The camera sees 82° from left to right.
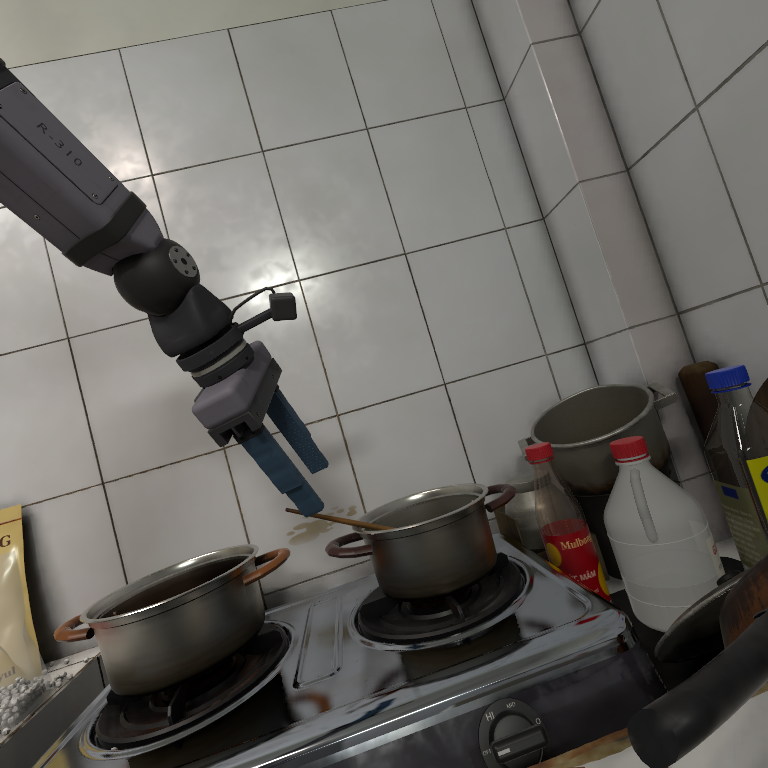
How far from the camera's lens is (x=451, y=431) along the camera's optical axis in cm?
78.0

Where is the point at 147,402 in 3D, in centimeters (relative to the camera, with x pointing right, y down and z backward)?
(-40.0, 3.1, -73.9)

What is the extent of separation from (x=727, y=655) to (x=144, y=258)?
464 mm

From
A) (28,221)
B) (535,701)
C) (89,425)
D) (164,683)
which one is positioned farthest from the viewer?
(89,425)

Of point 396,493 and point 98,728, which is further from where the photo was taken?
point 396,493

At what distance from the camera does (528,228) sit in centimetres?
83.3

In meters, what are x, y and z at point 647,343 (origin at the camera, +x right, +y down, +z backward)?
(0.420, -0.065, -0.696)

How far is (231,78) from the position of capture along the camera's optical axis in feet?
2.660

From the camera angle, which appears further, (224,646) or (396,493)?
(396,493)

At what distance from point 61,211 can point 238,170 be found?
53.6 centimetres

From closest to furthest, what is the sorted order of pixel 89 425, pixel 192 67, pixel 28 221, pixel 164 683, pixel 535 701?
pixel 28 221 < pixel 535 701 < pixel 164 683 < pixel 89 425 < pixel 192 67

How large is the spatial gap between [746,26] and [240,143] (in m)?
0.742

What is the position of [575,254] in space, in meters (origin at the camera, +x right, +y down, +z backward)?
(0.339, -0.229, -0.774)

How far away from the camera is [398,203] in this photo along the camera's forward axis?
0.815 m

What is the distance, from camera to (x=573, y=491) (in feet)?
2.169

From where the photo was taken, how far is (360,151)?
819 millimetres

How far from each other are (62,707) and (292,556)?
0.336 metres

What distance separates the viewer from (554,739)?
1.149ft

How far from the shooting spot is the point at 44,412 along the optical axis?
2.372ft

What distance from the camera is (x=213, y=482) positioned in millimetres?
735

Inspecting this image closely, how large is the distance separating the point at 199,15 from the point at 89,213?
0.755 metres

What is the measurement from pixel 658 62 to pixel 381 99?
457 millimetres

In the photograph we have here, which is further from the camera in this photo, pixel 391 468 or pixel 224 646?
pixel 391 468
